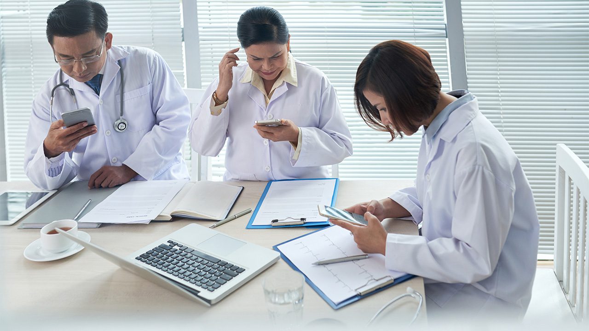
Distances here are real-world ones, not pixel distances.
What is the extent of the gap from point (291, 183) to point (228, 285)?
2.24 feet

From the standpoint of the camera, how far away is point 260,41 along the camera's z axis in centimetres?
166

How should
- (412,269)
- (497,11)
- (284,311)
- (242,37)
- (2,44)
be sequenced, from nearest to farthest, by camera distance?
1. (2,44)
2. (284,311)
3. (412,269)
4. (242,37)
5. (497,11)

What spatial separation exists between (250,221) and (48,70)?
6.50 feet

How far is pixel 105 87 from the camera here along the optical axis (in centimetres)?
188

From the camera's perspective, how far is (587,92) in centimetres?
249

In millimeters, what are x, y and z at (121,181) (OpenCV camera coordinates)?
(-676, 62, 1725)

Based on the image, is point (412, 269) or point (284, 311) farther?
point (412, 269)

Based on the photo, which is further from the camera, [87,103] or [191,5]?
[191,5]

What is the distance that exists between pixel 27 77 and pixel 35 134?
1.05m

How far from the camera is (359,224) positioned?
1186 mm

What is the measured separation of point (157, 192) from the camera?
160cm

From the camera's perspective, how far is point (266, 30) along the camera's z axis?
1640mm

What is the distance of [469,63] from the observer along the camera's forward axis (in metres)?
2.54

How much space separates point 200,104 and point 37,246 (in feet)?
2.87

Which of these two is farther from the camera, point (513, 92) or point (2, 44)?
point (513, 92)

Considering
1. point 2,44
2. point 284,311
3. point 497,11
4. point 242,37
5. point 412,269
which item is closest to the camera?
point 2,44

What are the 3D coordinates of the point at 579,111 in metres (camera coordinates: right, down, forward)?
(1.61, -0.30, 2.49)

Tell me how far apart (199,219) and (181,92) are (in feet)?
2.84

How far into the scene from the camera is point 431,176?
1.16m

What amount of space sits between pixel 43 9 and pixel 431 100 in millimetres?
2392

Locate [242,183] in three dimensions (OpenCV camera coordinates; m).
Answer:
(-0.20, 0.07, 1.72)

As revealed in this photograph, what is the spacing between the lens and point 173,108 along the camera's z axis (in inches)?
79.0
